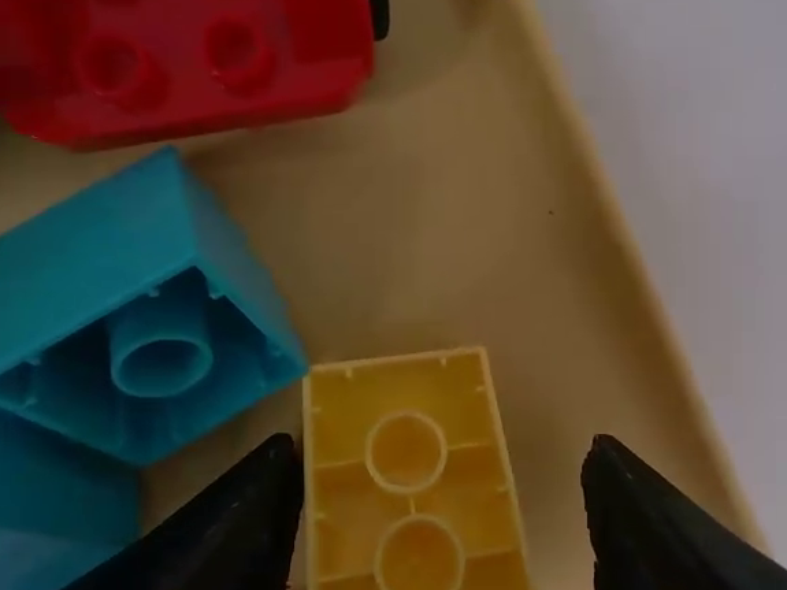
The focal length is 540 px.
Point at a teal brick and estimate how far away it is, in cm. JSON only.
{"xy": [106, 258], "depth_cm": 7.2}
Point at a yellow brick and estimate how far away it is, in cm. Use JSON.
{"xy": [408, 446], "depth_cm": 8.8}
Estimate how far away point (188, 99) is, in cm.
7.9
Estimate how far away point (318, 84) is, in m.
0.081
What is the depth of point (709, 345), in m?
0.113
